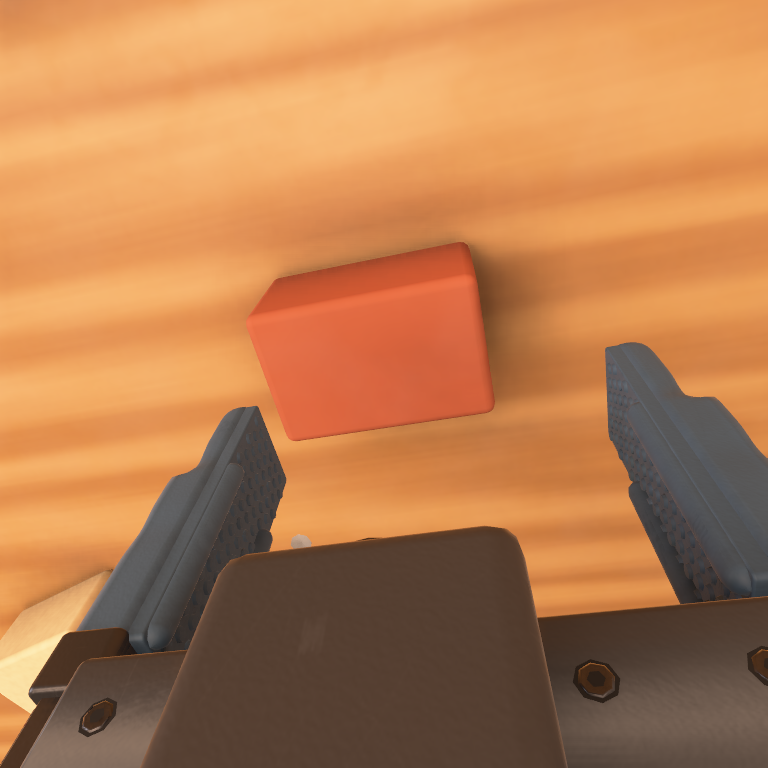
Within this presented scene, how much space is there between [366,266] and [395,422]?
2.65 inches

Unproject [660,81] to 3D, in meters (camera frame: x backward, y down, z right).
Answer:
(-0.207, -0.113, 0.103)

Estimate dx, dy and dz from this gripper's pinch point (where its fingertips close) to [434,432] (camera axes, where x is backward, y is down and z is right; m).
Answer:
(-0.134, 0.016, 0.013)

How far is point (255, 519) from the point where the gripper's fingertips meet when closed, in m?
0.055

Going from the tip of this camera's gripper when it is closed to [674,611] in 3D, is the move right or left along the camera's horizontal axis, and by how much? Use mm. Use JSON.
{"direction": "right", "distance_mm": 21}

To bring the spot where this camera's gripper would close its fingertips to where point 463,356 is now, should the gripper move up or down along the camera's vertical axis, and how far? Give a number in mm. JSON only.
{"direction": "up", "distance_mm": 20}

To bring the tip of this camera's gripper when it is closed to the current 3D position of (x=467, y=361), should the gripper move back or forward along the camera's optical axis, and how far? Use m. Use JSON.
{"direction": "forward", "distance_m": 0.057}

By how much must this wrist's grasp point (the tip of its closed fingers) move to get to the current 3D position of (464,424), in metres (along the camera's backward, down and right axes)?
(-0.131, 0.011, 0.028)

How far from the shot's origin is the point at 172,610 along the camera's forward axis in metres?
0.099

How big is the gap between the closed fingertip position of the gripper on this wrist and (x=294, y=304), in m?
0.084

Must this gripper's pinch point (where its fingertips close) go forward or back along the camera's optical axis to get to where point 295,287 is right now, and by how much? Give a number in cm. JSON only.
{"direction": "forward", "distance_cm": 7.6}

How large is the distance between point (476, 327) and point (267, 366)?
3.28 inches

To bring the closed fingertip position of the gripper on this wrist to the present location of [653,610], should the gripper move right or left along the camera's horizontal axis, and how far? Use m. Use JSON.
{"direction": "right", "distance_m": 0.019}

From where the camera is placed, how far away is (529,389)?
275 mm

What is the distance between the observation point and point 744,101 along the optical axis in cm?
20.9

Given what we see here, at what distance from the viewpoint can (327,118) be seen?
221 mm

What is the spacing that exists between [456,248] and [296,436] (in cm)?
10.4

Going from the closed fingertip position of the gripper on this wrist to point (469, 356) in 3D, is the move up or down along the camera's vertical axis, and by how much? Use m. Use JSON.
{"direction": "up", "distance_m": 0.020}

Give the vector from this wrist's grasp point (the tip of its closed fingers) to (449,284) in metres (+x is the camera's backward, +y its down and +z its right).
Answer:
(-0.043, -0.046, 0.010)

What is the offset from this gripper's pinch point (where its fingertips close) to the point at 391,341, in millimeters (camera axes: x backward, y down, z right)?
(-55, -26, -11)
